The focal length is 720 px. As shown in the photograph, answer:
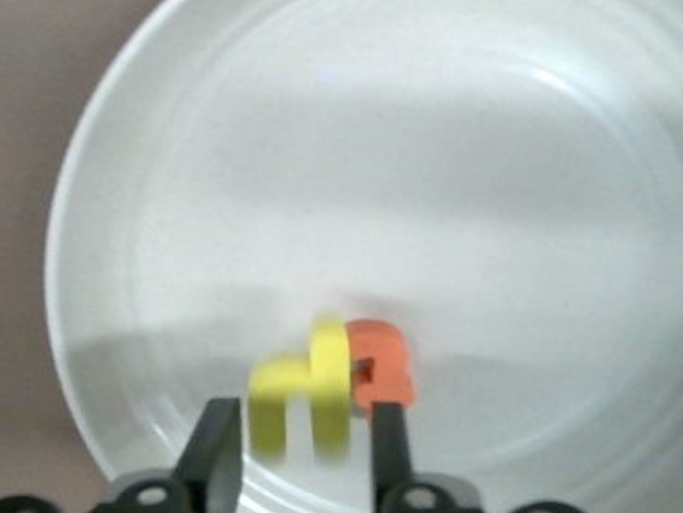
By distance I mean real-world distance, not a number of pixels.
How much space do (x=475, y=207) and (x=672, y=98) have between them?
0.057 metres

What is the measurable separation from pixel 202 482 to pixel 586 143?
123 mm

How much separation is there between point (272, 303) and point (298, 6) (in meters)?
0.078

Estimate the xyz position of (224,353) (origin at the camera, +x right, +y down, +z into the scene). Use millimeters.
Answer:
(-32, 26, 197)

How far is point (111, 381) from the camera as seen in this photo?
0.187 meters

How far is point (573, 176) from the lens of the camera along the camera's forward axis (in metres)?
0.185

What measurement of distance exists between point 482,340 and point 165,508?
0.350 feet

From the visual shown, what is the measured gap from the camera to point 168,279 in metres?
0.187

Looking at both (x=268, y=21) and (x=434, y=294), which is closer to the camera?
(x=268, y=21)

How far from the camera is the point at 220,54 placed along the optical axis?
16.5 centimetres

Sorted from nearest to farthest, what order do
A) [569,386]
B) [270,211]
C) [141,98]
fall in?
[141,98] < [270,211] < [569,386]

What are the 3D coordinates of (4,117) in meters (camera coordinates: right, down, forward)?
(-0.086, -0.036, 0.181)

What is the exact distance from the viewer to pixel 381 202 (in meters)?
0.186

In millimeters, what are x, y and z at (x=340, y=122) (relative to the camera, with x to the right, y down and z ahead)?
(0, -34, 178)

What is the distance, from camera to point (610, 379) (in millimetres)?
206

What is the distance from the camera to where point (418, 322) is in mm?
198

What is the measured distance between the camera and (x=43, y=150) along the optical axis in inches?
7.26

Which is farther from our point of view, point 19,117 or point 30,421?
point 30,421

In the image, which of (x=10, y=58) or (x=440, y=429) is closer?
(x=10, y=58)

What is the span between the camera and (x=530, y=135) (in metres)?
0.181

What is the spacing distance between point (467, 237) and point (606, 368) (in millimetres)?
57

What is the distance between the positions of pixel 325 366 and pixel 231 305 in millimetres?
49

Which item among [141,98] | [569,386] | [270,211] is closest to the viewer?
[141,98]
